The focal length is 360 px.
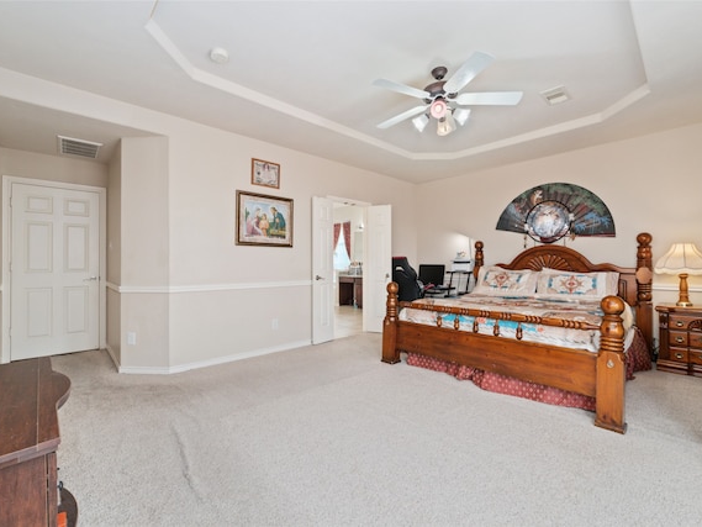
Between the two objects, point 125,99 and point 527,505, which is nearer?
point 527,505

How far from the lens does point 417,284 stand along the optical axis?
541 cm

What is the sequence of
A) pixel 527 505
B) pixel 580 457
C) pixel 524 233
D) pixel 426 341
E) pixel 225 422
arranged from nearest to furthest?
pixel 527 505
pixel 580 457
pixel 225 422
pixel 426 341
pixel 524 233

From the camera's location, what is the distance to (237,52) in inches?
105

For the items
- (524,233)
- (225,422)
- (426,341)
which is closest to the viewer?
(225,422)

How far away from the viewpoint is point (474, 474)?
1.89m

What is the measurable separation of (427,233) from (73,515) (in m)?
5.67

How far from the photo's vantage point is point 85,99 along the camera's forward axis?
3.14 metres

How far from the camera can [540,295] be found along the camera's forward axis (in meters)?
4.16

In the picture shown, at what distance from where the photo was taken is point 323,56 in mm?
2704

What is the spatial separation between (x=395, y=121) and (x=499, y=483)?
271cm

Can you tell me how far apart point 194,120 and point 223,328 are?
2.24 m

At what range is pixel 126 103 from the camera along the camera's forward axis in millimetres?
3339

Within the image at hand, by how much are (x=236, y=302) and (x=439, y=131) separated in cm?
283

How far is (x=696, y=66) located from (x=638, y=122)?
3.97 ft

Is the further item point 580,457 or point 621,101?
point 621,101

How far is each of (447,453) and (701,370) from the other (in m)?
3.11

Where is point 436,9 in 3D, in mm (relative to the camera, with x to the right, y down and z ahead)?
(520, -1550, 2184)

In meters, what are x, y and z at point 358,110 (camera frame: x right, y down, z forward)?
(0.08, -1.55, 3.64)

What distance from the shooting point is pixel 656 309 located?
367 centimetres

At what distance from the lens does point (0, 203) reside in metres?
3.96

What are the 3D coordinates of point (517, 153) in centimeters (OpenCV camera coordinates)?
(220, -145, 471)
